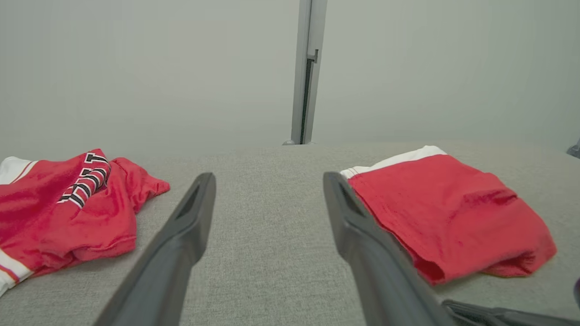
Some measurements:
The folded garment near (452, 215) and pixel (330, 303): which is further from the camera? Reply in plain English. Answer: The folded garment near (452, 215) is farther.
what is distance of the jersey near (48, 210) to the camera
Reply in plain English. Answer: The camera is 25.9 cm from the jersey near (48, 210).
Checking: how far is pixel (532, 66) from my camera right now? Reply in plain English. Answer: 84.1 cm or so.
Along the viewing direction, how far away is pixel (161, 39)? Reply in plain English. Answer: It's 64.0 cm away.
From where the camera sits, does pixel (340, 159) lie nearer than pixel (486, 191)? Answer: Nope.
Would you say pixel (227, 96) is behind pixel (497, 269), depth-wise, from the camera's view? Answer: Yep.
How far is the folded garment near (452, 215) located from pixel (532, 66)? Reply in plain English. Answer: That's roughly 89.6 cm.
